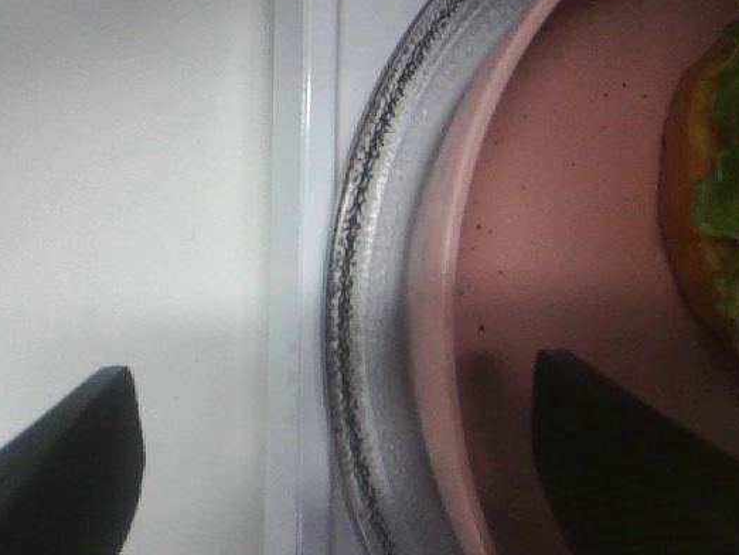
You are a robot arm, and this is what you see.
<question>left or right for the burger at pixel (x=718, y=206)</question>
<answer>right</answer>
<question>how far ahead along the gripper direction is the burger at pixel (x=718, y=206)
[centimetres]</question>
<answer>7.5 centimetres</answer>
